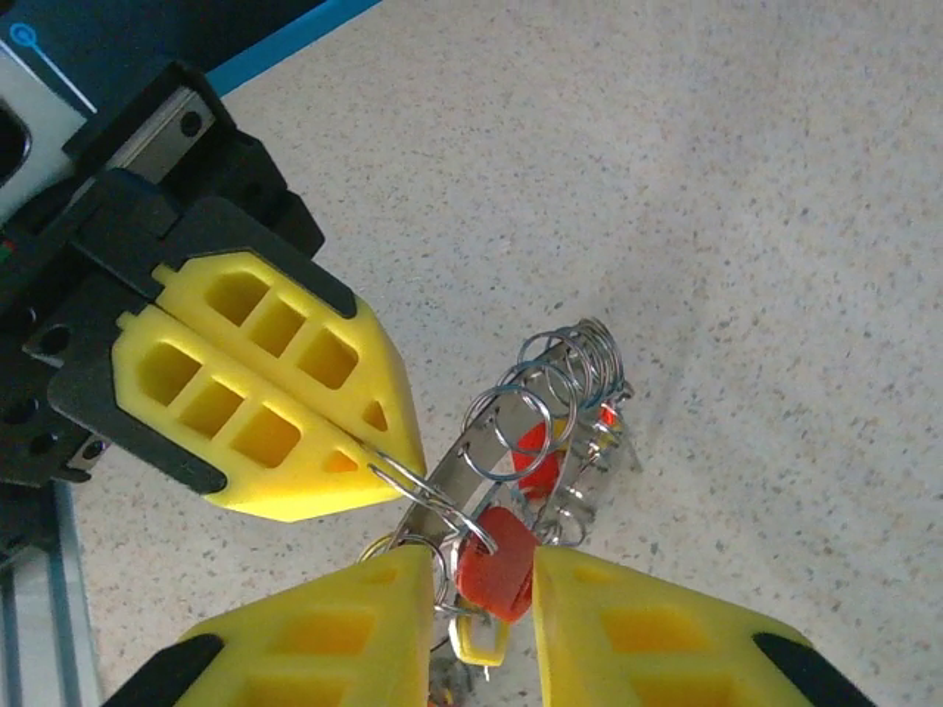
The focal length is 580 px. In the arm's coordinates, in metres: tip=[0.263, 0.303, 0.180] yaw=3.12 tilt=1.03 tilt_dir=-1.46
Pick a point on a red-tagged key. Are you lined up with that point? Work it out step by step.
Red-tagged key: at (492, 582)
Where the gripper would land if it went straight down: (521, 611)
Gap right in the picture ~ -0.005 m
Gap up in the picture ~ 0.006 m
Picture right, in the arm's axes = (cos(yaw), sin(yaw)) = (cos(3.12), sin(3.12)) = (-1.000, 0.022)
Picture up, in the arm's axes = (-sin(yaw), cos(yaw)) = (-0.022, -1.000)
Move = gap right * picture right + gap up * picture up = -0.005 * (-1.000, 0.022) + 0.006 * (-0.022, -1.000) = (0.005, -0.006) m
New position = tip + move = (0.263, 0.303) + (0.005, -0.006) = (0.268, 0.297) m
Distance to move = sqrt(0.005**2 + (-0.006)**2) = 0.008 m
Lined up (within 0.02 m)? 0.008 < 0.02, so yes
